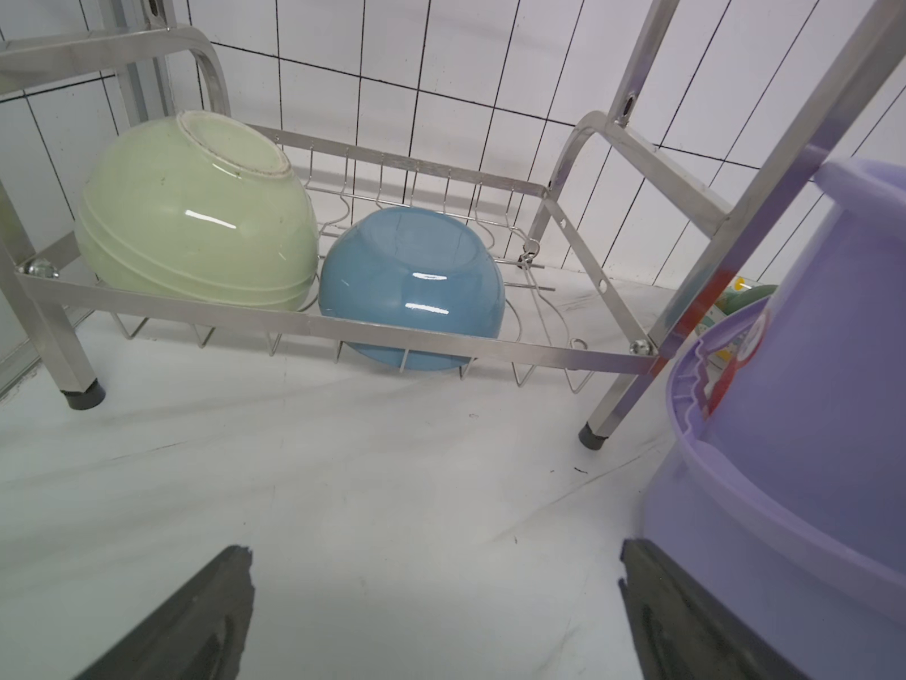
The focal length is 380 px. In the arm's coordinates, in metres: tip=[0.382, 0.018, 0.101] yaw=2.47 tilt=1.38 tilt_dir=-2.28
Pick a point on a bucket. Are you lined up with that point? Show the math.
Bucket: at (829, 419)
Going straight down, the gripper lands at: (379, 667)
Error right in the image ≈ 0.123 m
Error up in the image ≈ 0.034 m
Image right, in the arm's axes = (cos(yaw), sin(yaw)) = (cos(2.47), sin(2.47)) = (-0.783, 0.622)
Image up, in the arm's axes = (-sin(yaw), cos(yaw)) = (-0.622, -0.783)
Move = error right * image right + error up * image up = 0.123 * (-0.783, 0.622) + 0.034 * (-0.622, -0.783) = (-0.117, 0.050) m
New position = tip + move = (0.382, 0.018) + (-0.117, 0.050) = (0.265, 0.068) m
Length of the move = sqrt((-0.117)^2 + 0.050^2) = 0.127 m
Lined up (within 0.02 m)? 0.127 >= 0.02, so no
